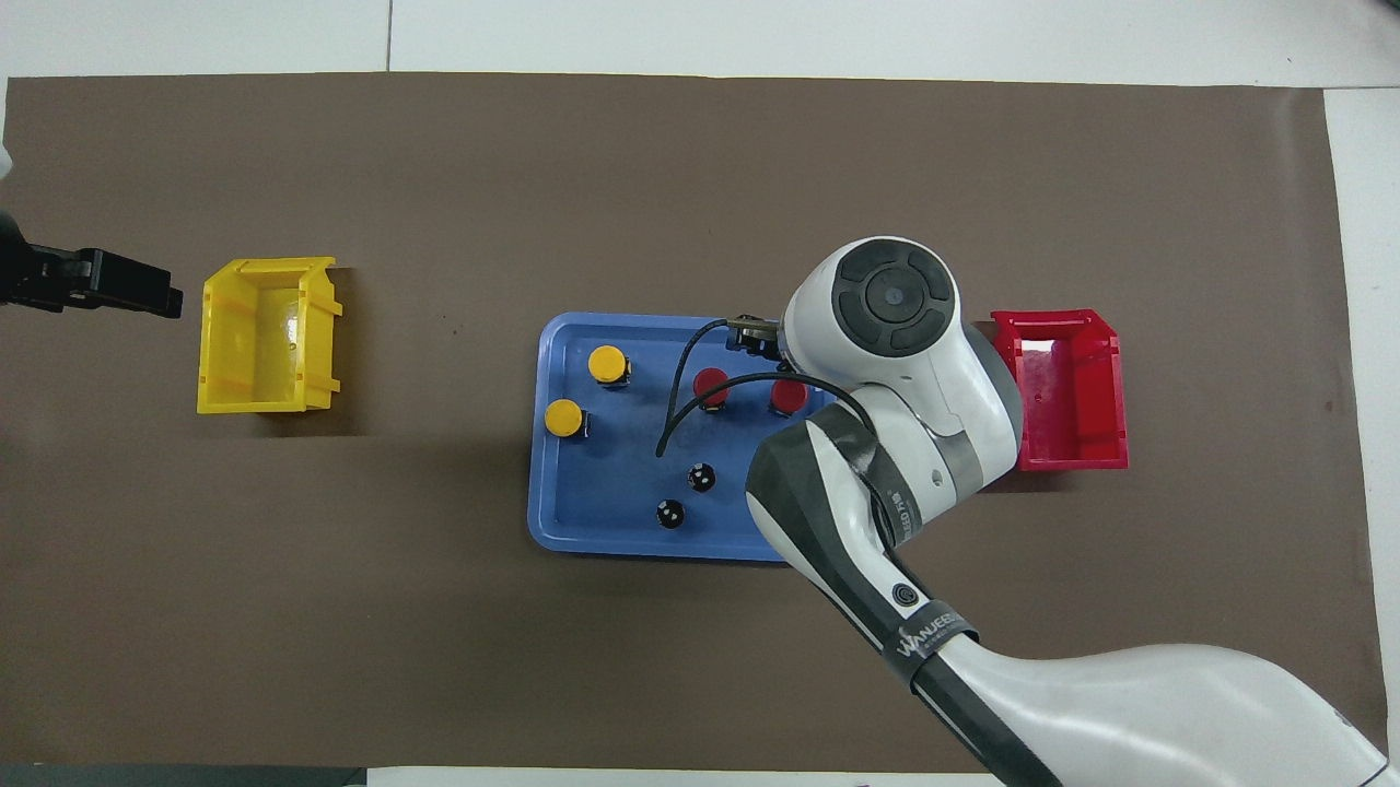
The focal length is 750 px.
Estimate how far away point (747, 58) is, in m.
0.907
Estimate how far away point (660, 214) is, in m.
0.883
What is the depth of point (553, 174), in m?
0.888
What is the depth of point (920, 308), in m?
0.420
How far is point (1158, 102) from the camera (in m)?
0.892
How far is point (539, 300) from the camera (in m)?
0.876
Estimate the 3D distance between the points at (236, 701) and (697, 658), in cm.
50.2
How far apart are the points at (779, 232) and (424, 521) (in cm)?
52.5
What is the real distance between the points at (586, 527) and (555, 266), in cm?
30.5
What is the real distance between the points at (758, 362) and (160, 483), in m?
0.691
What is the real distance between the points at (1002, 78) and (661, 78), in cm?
41.1
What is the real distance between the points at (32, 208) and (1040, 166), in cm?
119.4
